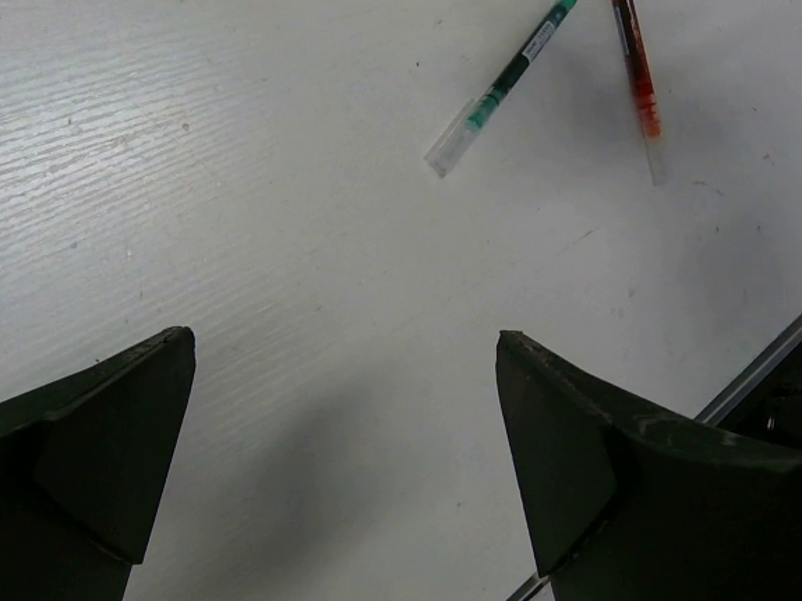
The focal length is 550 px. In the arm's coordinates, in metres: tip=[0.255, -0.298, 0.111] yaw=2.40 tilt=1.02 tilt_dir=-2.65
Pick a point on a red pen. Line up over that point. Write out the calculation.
Red pen: pixel (633, 63)
Going straight down, the gripper lands at: (243, 328)
Offset right in the image ≈ 0.239 m
Offset up in the image ≈ 0.162 m
Image right, in the arm's axes = (cos(yaw), sin(yaw)) = (cos(2.40), sin(2.40)) = (-0.737, 0.675)
Image up, in the arm's axes = (-sin(yaw), cos(yaw)) = (-0.675, -0.737)
Move = offset right × image right + offset up × image up = 0.239 × (-0.737, 0.675) + 0.162 × (-0.675, -0.737) = (-0.285, 0.042) m
Goal = tip + move = (0.255, -0.298) + (-0.285, 0.042) = (-0.030, -0.256) m
Distance to move = √((-0.285)² + 0.042²) = 0.288 m
Already lined up (within 0.02 m)? 0.288 ≥ 0.02, so no
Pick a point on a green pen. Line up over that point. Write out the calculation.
Green pen: pixel (502, 80)
Going straight down, the gripper lands at: (243, 328)
Offset right in the image ≈ 0.134 m
Offset up in the image ≈ 0.131 m
Image right, in the arm's axes = (cos(yaw), sin(yaw)) = (cos(2.40), sin(2.40)) = (-0.737, 0.675)
Image up, in the arm's axes = (-sin(yaw), cos(yaw)) = (-0.675, -0.737)
Move = offset right × image right + offset up × image up = 0.134 × (-0.737, 0.675) + 0.131 × (-0.675, -0.737) = (-0.187, -0.006) m
Goal = tip + move = (0.255, -0.298) + (-0.187, -0.006) = (0.068, -0.304) m
Distance to move = √((-0.187)² + (-0.006)²) = 0.187 m
Already lined up (within 0.02 m)? 0.187 ≥ 0.02, so no
